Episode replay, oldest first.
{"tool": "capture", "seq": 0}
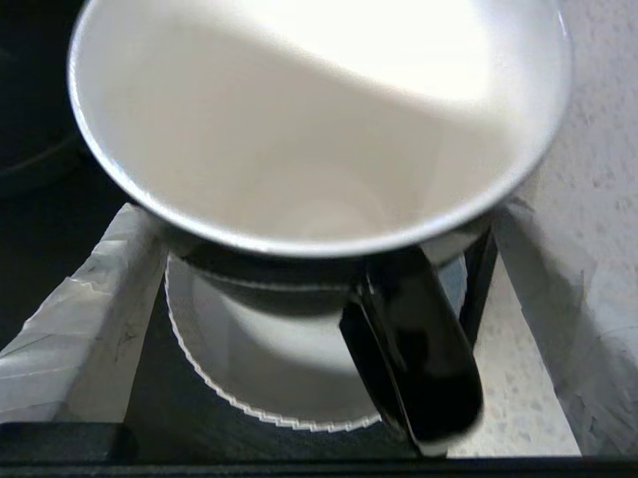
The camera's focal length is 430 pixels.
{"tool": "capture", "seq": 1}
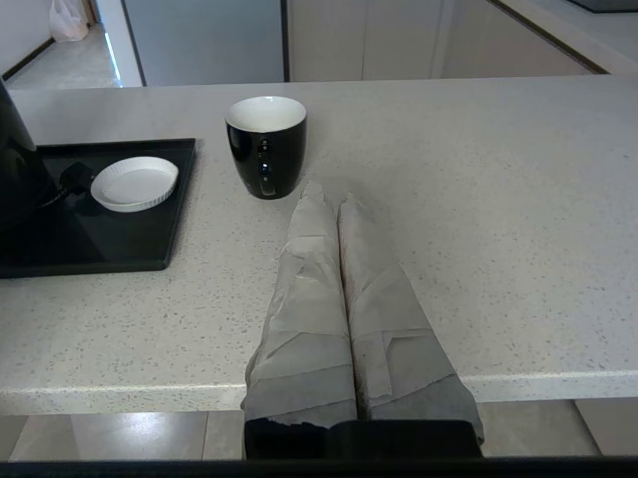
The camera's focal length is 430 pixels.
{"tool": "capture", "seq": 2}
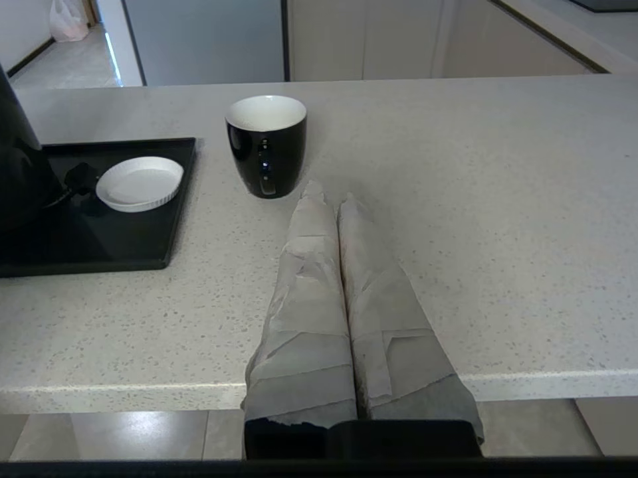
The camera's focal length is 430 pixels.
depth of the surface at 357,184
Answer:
Depth: 52.3 centimetres.
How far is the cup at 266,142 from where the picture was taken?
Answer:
43.4 centimetres or so.
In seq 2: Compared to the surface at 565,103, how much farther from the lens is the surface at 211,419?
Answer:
37.3 centimetres, approximately.
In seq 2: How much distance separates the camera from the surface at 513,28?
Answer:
The depth is 135.0 centimetres.
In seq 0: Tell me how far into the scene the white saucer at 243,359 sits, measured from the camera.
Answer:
14.4 centimetres from the camera.
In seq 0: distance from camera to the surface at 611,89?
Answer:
About 19.6 centimetres from the camera.
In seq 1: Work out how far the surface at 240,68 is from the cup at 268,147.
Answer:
Straight line: 154.9 centimetres.
